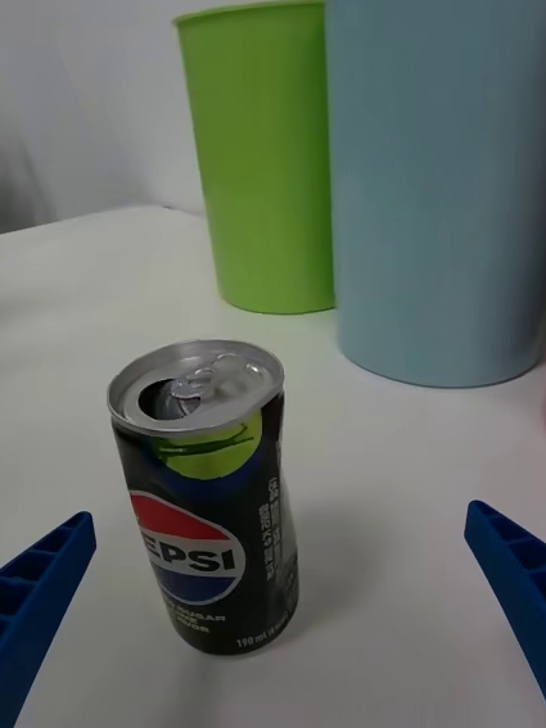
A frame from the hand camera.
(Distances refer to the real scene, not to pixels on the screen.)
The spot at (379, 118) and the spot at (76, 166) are 968 millimetres apart.
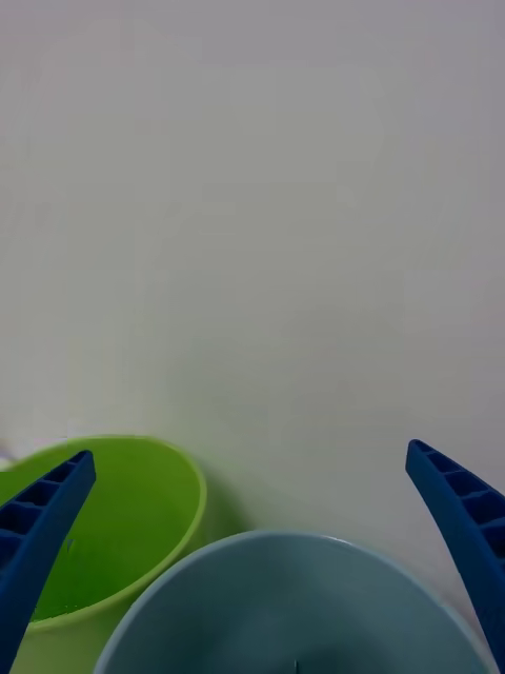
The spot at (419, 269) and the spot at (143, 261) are 196 millimetres apart.
